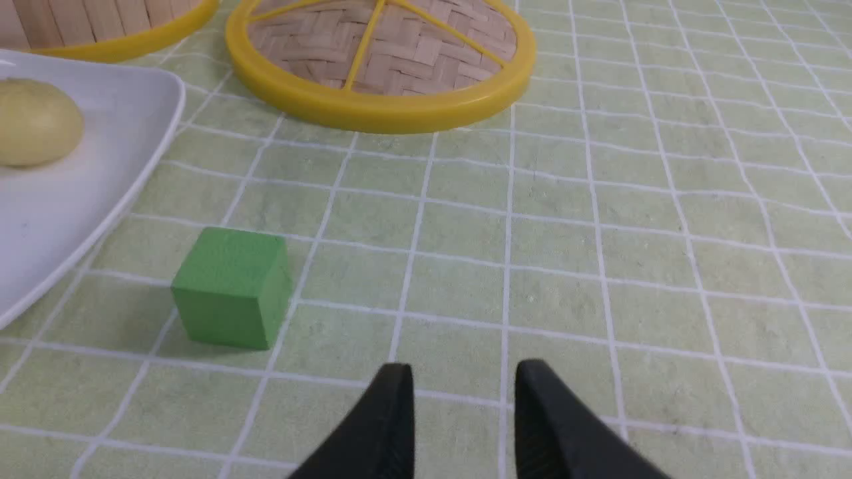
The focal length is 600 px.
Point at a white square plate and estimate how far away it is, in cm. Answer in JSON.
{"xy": [80, 199], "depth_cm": 30.2}
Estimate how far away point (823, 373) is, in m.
0.27
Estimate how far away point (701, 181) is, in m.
0.36
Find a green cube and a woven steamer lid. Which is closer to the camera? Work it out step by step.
Green cube: pixel (233, 287), depth ≈ 23.0 cm
Woven steamer lid: pixel (380, 59), depth ≈ 38.9 cm
Compare the depths: 23.0 < 38.9
Closer: green cube
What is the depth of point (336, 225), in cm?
31.0
